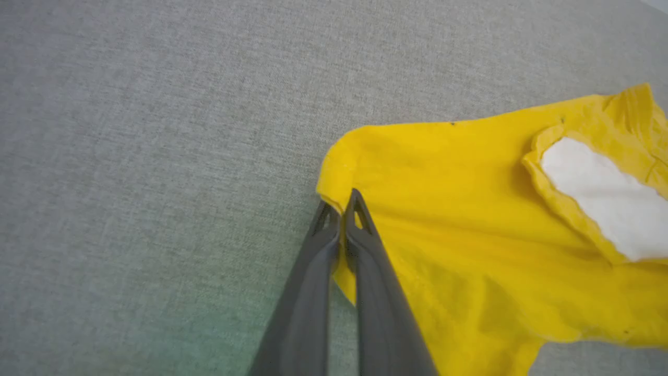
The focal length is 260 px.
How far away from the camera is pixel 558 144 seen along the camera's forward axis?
13.9cm

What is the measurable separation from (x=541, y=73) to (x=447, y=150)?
91 millimetres

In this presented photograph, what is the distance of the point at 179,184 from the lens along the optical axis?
107mm

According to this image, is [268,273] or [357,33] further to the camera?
[357,33]

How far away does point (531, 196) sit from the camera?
0.131m

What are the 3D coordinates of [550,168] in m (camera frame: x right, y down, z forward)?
(0.117, -0.005, 0.133)

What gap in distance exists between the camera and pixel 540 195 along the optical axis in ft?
0.424

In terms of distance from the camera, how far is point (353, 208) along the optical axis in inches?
3.87

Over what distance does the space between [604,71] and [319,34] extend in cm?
19.8

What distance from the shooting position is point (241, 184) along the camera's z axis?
0.110 m

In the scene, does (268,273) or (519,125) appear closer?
(268,273)

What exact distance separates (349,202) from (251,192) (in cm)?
4.2

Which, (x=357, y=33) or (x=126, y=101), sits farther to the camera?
(x=357, y=33)

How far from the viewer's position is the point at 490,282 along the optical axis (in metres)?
0.114

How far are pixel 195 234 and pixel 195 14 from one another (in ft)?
0.381

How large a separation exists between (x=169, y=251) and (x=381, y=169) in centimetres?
9.7

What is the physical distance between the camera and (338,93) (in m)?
0.129

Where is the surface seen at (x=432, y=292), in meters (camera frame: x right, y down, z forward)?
(0.045, 0.051, 0.112)

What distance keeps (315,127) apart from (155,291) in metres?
0.094

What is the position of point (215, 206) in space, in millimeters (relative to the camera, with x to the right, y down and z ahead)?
(-49, 12, 106)

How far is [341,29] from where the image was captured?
14.3cm
